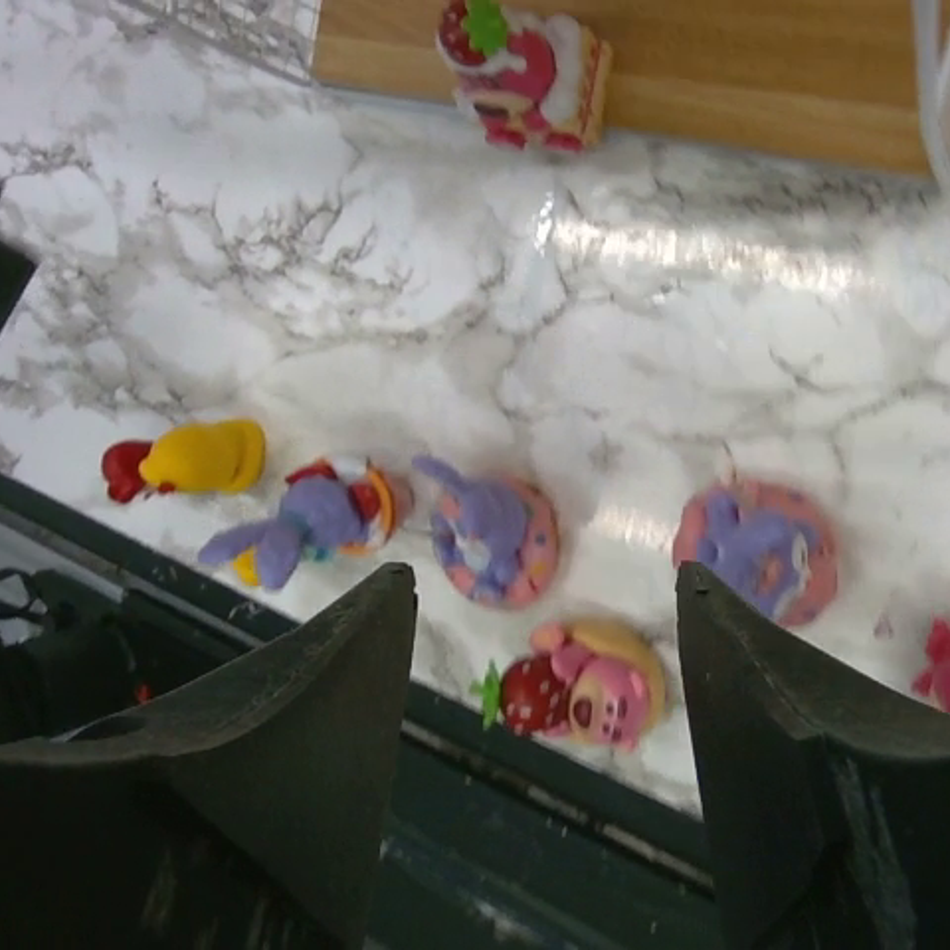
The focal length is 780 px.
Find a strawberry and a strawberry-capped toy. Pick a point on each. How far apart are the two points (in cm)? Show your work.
Strawberry: pixel (527, 697), depth ≈ 30.6 cm
Strawberry-capped toy: pixel (590, 687), depth ≈ 31.0 cm
Gap in the image plane ≈ 2.5 cm
Depth gap = 31.0 - 30.6 = 0.4 cm
Distance = √(gap in the image plane² + depth gap²) = √(2.5² + 0.4²) = 2.5 cm
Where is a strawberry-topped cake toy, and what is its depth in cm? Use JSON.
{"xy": [527, 70], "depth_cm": 27.4}
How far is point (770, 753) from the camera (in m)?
0.077
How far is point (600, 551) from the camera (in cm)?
34.1
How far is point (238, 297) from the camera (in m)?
0.426
